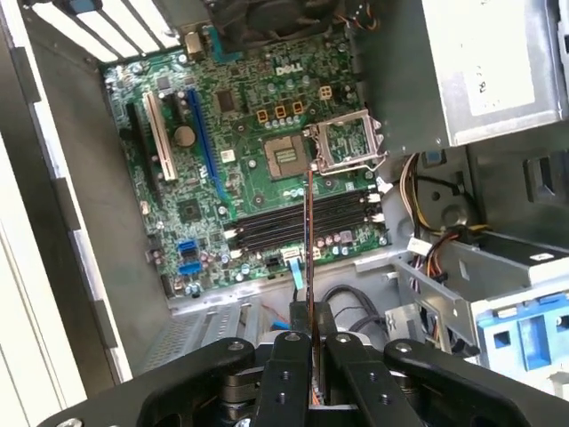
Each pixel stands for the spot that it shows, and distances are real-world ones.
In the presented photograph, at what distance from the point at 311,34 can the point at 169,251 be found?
9.91 inches

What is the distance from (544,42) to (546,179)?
88 millimetres

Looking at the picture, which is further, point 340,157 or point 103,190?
point 340,157

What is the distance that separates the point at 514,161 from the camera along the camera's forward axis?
314mm

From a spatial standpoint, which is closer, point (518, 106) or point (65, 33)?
point (518, 106)

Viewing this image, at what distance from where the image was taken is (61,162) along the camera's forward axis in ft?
0.68

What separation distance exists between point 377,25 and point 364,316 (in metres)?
0.29

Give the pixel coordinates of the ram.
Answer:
(308, 250)

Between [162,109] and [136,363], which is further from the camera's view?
[162,109]

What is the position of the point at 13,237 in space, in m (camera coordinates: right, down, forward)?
(-0.290, 0.021, 0.371)

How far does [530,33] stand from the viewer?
223 mm

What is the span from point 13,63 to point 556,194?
346mm

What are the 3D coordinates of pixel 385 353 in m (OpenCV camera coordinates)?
(0.031, 0.042, 0.109)

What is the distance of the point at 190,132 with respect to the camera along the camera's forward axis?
1.151 feet

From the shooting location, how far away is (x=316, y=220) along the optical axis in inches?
14.47

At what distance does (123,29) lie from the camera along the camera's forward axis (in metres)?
0.29

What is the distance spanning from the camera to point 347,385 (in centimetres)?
8.9

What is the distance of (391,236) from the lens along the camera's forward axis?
38.9cm
